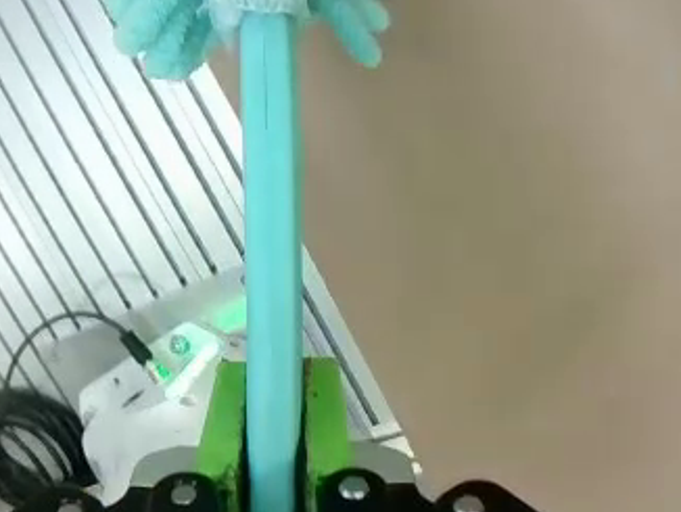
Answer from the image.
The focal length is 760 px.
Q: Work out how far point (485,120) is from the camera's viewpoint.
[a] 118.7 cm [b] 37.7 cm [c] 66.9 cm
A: b
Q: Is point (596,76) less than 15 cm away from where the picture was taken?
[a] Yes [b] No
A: b
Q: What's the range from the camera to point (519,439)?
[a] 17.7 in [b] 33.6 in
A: a
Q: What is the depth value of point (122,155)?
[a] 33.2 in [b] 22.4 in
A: b
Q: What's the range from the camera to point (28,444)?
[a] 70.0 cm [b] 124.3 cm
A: a
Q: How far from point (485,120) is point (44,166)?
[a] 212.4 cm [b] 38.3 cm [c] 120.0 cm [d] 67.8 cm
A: b
